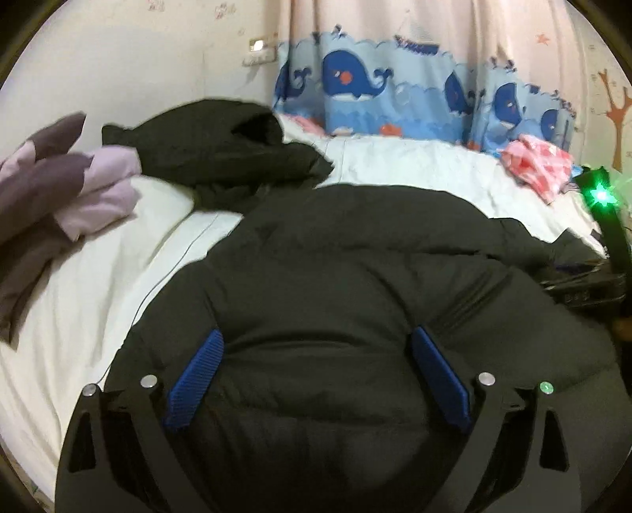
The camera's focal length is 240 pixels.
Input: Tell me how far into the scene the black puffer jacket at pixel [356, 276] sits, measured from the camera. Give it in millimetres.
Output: It's 131 millimetres away.
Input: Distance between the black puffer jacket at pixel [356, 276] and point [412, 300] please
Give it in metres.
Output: Just about 0.033 metres.
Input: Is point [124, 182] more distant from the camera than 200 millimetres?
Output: Yes.
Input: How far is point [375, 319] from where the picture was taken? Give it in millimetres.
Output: 114 millimetres.
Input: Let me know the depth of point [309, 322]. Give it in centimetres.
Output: 11.1 centimetres from the camera.
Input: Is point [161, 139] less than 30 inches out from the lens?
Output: Yes.
